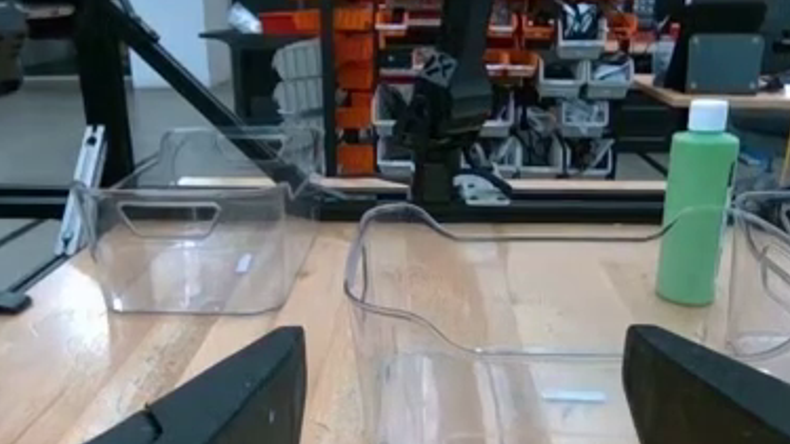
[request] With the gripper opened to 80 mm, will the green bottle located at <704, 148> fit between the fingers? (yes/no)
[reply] yes
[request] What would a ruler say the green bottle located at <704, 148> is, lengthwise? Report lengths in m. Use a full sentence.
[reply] Tip to tip, the green bottle located at <704, 148> measures about 0.166 m.
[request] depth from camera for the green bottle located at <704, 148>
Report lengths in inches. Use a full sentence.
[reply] The green bottle located at <704, 148> has a depth from the camera of 20.4 in.
